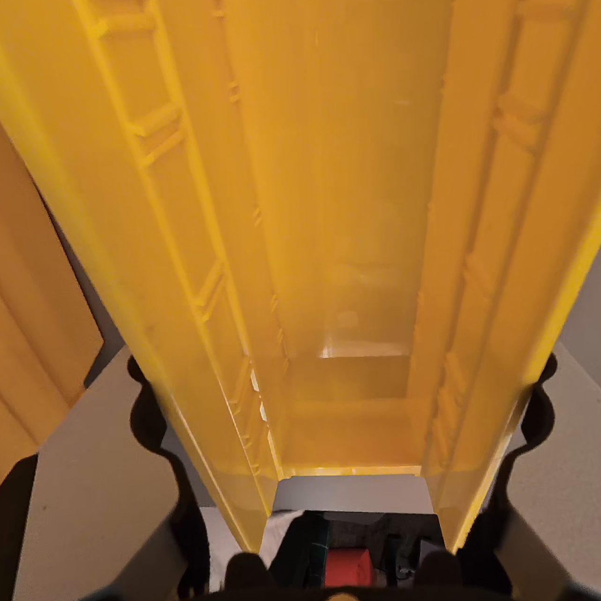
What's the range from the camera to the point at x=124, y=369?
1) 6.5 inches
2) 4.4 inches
2)

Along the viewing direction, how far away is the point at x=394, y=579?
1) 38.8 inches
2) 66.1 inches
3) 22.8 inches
2)

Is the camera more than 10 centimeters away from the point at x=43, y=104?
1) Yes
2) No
2)

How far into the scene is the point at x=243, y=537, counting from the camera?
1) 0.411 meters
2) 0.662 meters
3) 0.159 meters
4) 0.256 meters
3)

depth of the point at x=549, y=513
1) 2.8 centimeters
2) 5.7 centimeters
2)

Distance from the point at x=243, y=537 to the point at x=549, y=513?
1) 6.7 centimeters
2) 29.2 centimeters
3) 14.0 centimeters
3)

